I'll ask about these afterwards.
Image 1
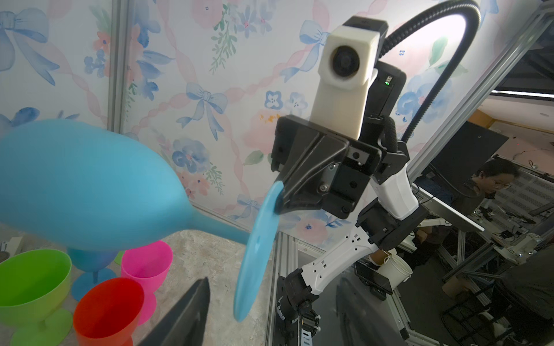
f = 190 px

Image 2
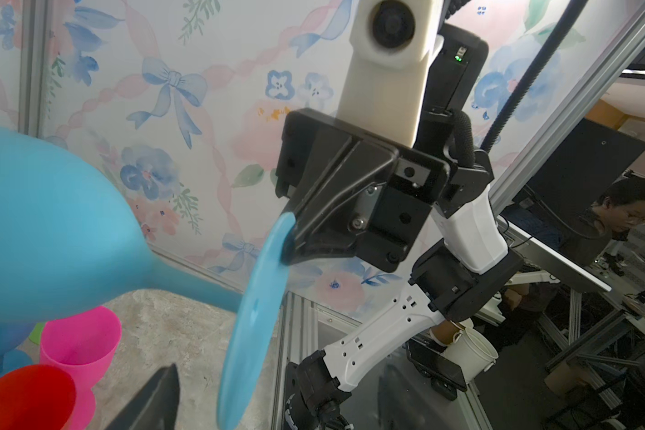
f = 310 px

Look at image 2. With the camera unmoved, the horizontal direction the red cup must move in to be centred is right.
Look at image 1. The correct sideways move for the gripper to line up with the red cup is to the left.
